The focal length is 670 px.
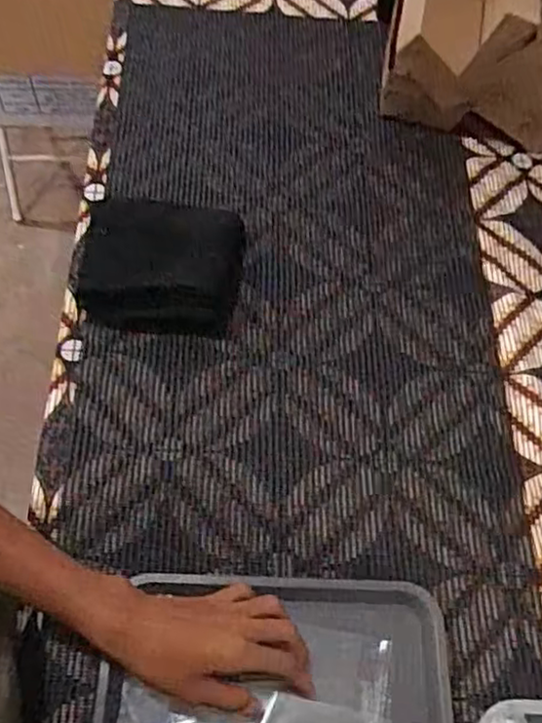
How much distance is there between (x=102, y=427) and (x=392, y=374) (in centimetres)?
29.4

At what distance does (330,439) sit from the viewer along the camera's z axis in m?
0.642

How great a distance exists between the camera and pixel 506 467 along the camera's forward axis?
2.113 feet

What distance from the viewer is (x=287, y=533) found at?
1.958ft

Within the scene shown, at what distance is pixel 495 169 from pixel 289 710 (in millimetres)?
656

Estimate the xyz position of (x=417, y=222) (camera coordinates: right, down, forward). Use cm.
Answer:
(17.0, -16.0, 78.4)

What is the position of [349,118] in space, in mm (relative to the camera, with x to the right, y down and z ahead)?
(99, -304, 862)

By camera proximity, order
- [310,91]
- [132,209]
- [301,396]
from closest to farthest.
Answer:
1. [301,396]
2. [132,209]
3. [310,91]

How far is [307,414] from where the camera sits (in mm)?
655

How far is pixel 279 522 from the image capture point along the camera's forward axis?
601mm

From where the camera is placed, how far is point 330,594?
1.837 feet

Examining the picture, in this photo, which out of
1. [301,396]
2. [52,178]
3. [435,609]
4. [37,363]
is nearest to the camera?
[435,609]

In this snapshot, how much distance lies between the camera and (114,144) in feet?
2.696

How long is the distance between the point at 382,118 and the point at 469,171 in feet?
0.425

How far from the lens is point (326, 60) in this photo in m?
0.894

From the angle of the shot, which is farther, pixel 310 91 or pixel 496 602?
pixel 310 91

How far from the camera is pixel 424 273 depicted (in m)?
0.743

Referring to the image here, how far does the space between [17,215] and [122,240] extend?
1143 mm

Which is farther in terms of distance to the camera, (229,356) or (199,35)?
(199,35)

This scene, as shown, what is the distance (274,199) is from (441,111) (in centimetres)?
23.6

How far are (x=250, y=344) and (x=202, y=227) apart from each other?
14.0 cm

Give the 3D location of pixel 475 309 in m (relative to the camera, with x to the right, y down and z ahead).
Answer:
(0.222, -0.056, 0.729)

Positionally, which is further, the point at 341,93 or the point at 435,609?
the point at 341,93
